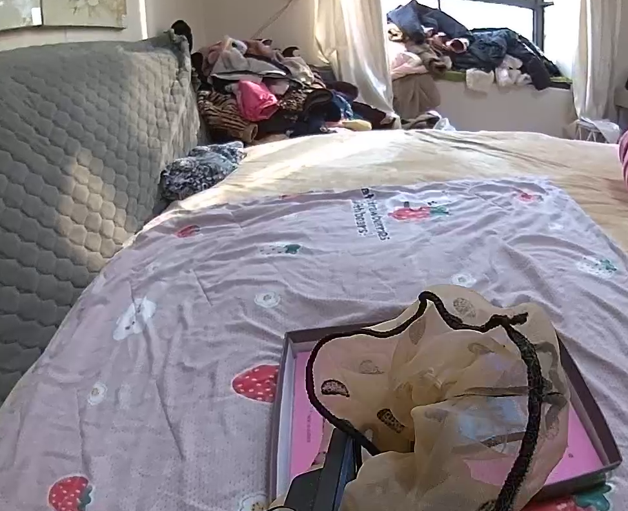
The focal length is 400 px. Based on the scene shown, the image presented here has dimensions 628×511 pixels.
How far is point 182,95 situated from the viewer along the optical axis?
4.646 ft

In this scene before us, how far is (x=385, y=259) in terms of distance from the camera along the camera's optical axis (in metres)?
0.602

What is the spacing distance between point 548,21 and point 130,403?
379.0 cm

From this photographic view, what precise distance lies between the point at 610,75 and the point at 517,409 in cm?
334.8

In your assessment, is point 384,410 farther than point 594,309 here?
No

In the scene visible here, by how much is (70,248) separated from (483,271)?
0.802 meters

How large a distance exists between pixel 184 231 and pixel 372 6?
210.6 centimetres

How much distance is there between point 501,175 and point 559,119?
214.6 cm

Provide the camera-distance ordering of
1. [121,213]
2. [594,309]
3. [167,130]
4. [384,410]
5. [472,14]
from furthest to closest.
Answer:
[472,14] → [167,130] → [121,213] → [594,309] → [384,410]

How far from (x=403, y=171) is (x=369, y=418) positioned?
3.325ft

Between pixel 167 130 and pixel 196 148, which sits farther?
pixel 196 148

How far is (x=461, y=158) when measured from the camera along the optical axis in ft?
3.708

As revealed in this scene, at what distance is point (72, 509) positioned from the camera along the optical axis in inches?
11.40

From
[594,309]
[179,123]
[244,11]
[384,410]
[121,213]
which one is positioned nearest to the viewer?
[384,410]

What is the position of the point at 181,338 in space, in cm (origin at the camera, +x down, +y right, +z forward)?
(10.5, -18.2, 51.4)

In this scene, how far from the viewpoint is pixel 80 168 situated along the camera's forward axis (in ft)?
2.718

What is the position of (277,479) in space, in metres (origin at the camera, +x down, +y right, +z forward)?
(0.185, -0.037, 0.299)

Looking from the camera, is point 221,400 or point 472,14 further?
point 472,14

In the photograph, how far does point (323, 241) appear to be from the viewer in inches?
27.05

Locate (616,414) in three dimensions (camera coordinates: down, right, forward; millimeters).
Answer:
(151, 307, 296)

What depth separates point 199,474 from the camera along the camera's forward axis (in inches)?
12.92

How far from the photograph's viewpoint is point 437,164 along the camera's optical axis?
1.086 meters

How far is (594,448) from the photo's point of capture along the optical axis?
0.267m
